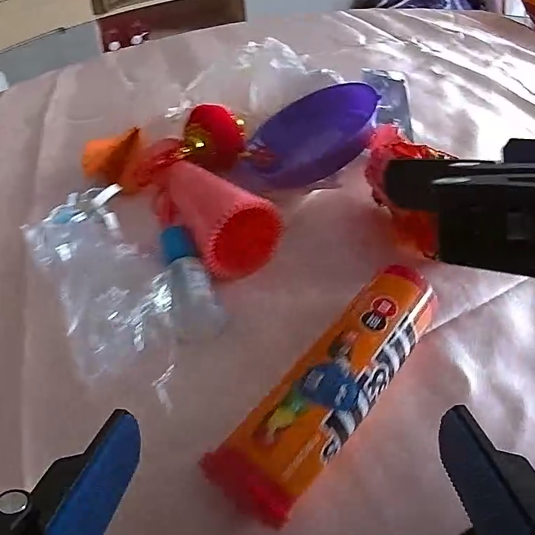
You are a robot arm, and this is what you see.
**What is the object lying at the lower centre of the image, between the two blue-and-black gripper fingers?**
It is an orange tube of M&M's candy with red ends.

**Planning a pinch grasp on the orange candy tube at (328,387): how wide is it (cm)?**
Approx. 2.7 cm.

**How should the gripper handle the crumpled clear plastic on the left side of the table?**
Pinch a raised fold gently

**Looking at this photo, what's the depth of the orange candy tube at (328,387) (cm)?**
Approx. 12.2 cm.

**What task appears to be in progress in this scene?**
Picking up items from a table

